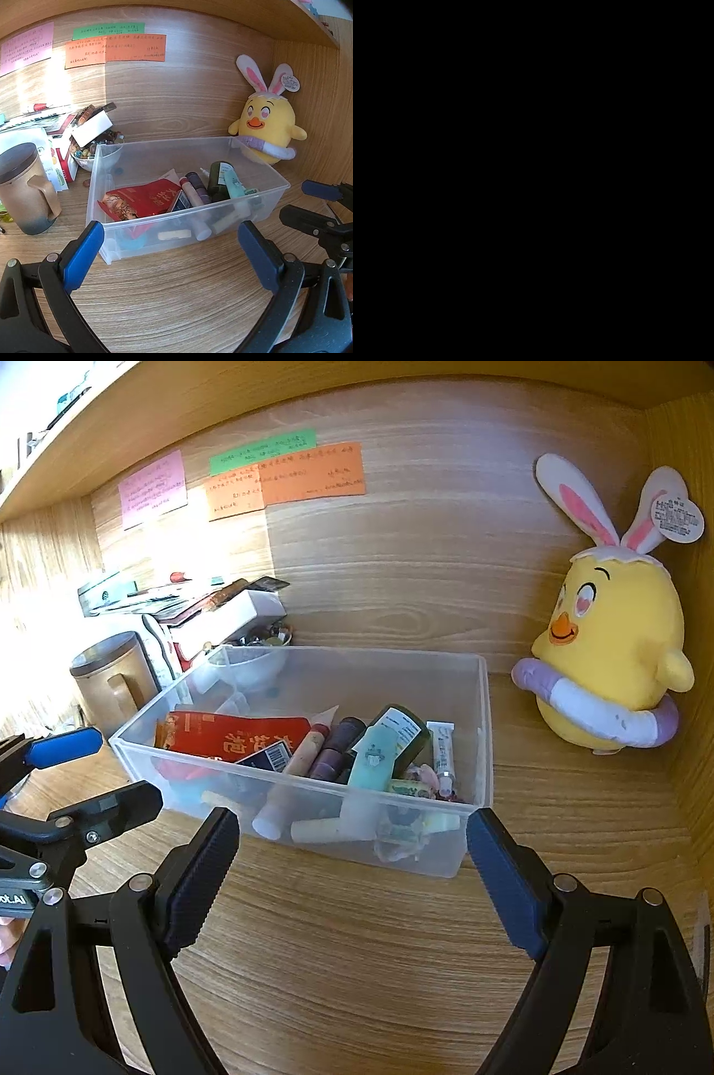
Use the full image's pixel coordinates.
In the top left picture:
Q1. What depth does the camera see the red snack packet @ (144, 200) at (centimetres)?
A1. 19.5 centimetres

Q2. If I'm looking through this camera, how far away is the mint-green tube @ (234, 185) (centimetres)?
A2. 23.0 centimetres

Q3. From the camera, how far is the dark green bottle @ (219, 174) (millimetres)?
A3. 250 millimetres

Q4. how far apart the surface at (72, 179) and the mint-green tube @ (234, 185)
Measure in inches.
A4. 10.9 inches

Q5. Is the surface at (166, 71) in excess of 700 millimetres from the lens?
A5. No

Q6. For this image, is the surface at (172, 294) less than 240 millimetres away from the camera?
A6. Yes

